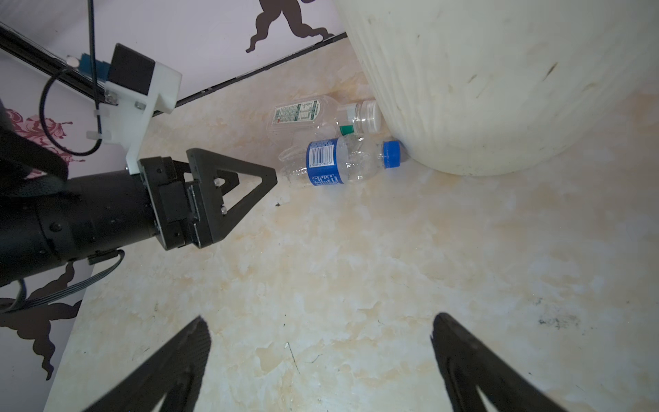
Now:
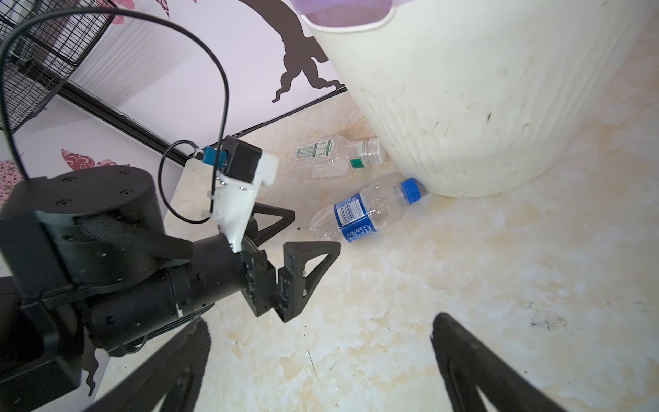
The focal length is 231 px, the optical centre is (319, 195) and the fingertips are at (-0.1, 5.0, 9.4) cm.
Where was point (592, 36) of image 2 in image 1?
out of view
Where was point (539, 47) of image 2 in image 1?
out of view
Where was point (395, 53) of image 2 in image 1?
out of view
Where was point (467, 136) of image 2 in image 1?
[510, 97]
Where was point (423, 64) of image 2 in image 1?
out of view
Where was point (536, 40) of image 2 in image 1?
out of view
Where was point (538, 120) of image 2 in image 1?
[608, 79]
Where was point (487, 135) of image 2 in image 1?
[535, 98]
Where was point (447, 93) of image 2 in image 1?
[505, 27]
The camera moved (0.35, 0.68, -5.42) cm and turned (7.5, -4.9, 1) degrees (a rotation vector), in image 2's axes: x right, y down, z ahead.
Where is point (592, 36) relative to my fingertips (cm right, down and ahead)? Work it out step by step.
In image 1: out of view, so can't triangulate
Estimated depth ~ 12.5 cm
Right of the camera ~ 14.8 cm
Down from the camera ~ -8.1 cm
Offset = (right, down, depth) - fingertips = (14.8, -8.1, 12.5) - (-0.1, 5.0, 9.4) = (14.9, -13.1, 3.1) cm
Between the fingers? no
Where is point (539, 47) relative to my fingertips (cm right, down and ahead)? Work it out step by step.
In image 1: out of view, so can't triangulate
Estimated depth ~ 12.3 cm
Right of the camera ~ 11.7 cm
Down from the camera ~ -7.4 cm
Offset = (right, down, depth) - fingertips = (11.7, -7.4, 12.3) - (-0.1, 5.0, 9.4) = (11.8, -12.4, 2.9) cm
Between the fingers? no
